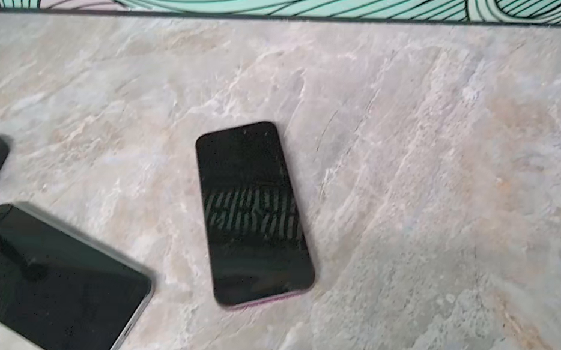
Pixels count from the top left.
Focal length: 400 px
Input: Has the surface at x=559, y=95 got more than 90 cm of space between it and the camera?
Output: no
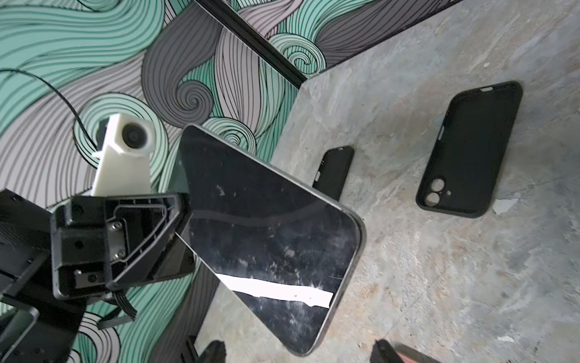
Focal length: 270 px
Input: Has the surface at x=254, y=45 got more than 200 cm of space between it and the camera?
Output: no
